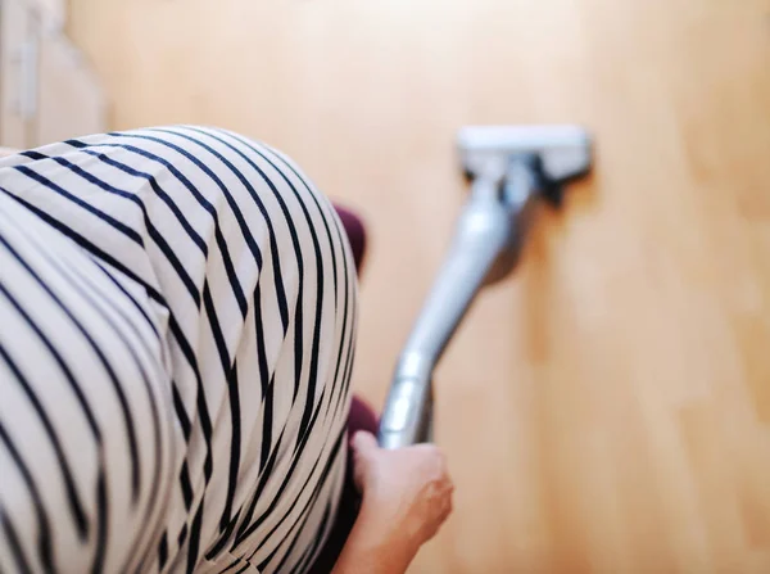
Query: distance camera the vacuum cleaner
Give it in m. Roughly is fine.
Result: 1.5
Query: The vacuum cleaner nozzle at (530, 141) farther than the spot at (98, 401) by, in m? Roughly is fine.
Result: 1.0
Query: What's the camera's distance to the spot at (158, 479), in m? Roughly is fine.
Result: 0.8
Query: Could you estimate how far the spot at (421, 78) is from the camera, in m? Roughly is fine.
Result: 2.0
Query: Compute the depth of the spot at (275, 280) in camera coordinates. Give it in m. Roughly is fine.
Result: 0.9
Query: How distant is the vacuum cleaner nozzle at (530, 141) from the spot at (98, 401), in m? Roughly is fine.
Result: 1.2
